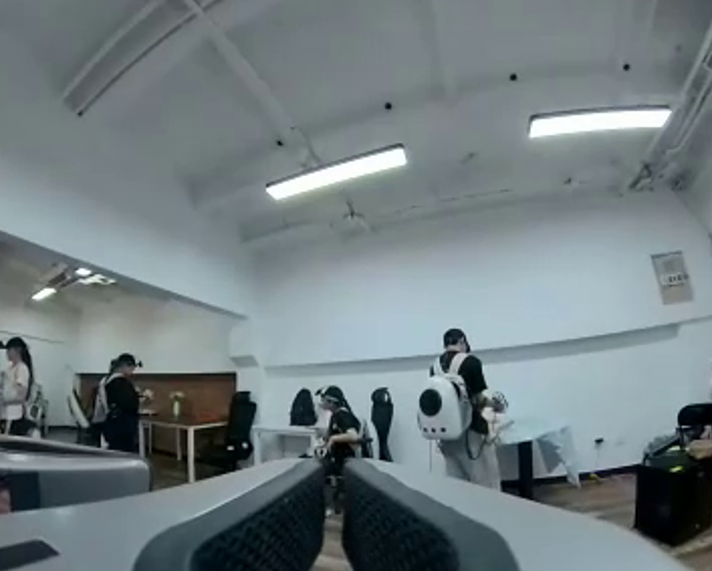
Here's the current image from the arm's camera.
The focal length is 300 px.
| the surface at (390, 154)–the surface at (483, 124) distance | 121 centimetres |
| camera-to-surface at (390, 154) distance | 246 centimetres |
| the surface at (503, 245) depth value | 357 centimetres |
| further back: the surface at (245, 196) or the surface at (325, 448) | the surface at (245, 196) |
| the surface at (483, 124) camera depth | 286 centimetres |
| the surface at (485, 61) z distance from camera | 225 centimetres |
